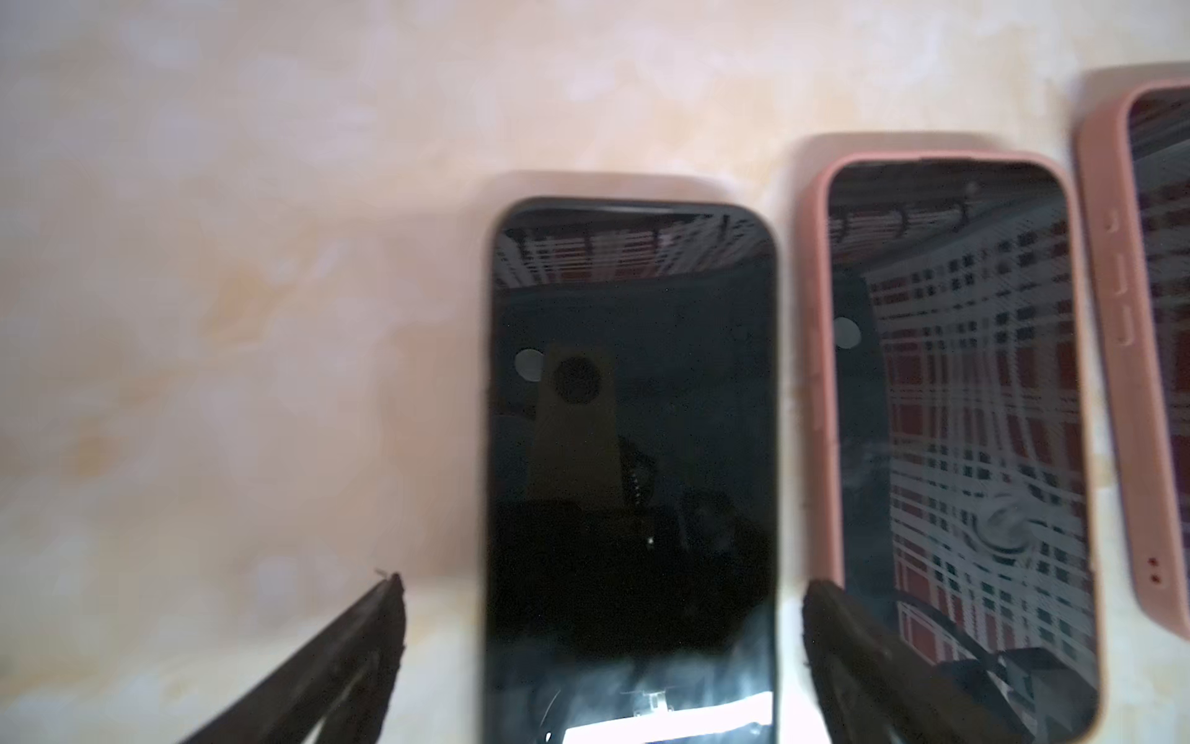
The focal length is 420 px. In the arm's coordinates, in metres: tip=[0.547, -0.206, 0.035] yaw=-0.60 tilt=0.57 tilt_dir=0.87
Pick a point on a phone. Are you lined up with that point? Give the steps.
Phone: pixel (630, 631)
Going straight down, the gripper lands at: (597, 589)
Offset right in the picture ≈ 0.008 m
Offset up in the picture ≈ -0.010 m
Picture right, in the arm's axes = (cos(yaw), sin(yaw)) = (cos(-0.60), sin(-0.60)) = (0.825, -0.565)
Picture up, in the arm's axes = (-sin(yaw), cos(yaw)) = (0.565, 0.825)
Move = offset right × picture right + offset up × picture up = 0.008 × (0.825, -0.565) + (-0.010) × (0.565, 0.825) = (0.001, -0.013) m
Goal = tip + move = (0.547, -0.206) + (0.001, -0.013) = (0.548, -0.219) m
Length of the move = √(0.001² + (-0.013)²) = 0.013 m
Lined up (within 0.02 m)? 0.013 < 0.02, so yes
